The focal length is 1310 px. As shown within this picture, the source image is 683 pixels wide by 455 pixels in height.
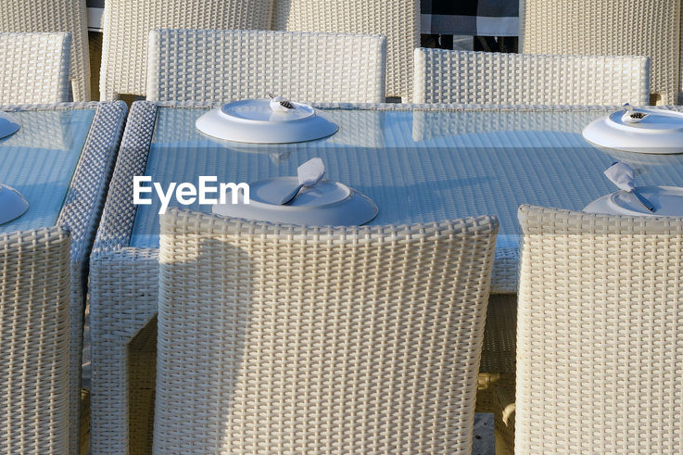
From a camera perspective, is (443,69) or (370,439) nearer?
(370,439)

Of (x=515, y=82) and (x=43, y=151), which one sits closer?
(x=43, y=151)

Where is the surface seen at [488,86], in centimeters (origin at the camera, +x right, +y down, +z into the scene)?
(31, -30, 277)

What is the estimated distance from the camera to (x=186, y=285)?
158cm

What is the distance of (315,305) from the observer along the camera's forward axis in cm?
157

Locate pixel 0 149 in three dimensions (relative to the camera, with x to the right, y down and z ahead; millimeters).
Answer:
(-584, -133, 2211)

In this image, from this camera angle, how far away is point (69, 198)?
1958 mm

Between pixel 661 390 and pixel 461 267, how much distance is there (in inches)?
12.4

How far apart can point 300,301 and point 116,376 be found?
35cm

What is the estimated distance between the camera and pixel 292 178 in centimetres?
199

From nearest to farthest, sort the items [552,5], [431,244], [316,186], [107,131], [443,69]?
[431,244] < [316,186] < [107,131] < [443,69] < [552,5]

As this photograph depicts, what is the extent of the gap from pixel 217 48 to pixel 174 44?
0.30 ft

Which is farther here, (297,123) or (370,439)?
(297,123)

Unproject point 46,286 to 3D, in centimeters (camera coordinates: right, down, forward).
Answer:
(-35, 7, 153)

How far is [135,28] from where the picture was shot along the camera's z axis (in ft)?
11.6

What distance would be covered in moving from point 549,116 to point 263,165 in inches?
25.7

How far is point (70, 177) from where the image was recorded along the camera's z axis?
6.78 ft

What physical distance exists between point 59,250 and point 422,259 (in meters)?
0.43

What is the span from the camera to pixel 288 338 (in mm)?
1593

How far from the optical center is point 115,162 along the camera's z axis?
2.15 m

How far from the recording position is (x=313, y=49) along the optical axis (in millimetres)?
2817

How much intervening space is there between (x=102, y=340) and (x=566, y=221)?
644mm

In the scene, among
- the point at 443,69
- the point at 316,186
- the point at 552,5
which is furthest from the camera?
the point at 552,5
